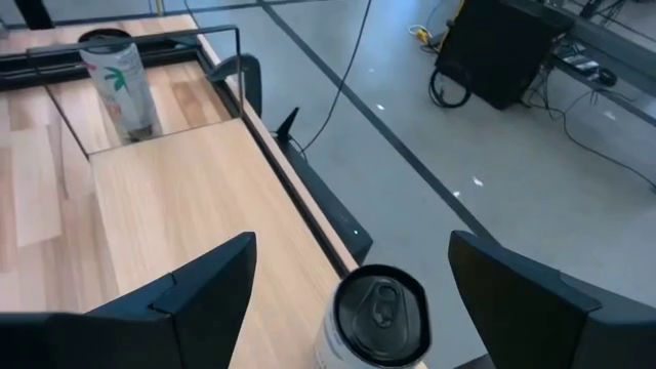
Using top-left origin pixel coordinates, which of the white cylindrical beverage can seen at x=113, y=62 or the black-topped can seen at x=374, y=332 has the maximum vertical coordinate?
the black-topped can
If the robot collected items in top-down order as shown in the photo, which of the black-topped can seen at x=374, y=332 or the white cylindrical beverage can seen at x=113, y=62 would be collected earlier?
the white cylindrical beverage can
To decrease the gap between the white cylindrical beverage can seen at x=113, y=62 and the black-topped can seen at x=374, y=332 by moving only the white cylindrical beverage can seen at x=113, y=62, do I sweep it right or left in the image?
right
After turning this image a quarter turn counterclockwise, is the black-topped can seen at x=374, y=332 above or below the white cylindrical beverage can seen at x=113, y=62?
above
If depth keying removed only the more distant of the black-topped can seen at x=374, y=332 and the white cylindrical beverage can seen at x=113, y=62, would the white cylindrical beverage can seen at x=113, y=62 disappear from the picture?
yes
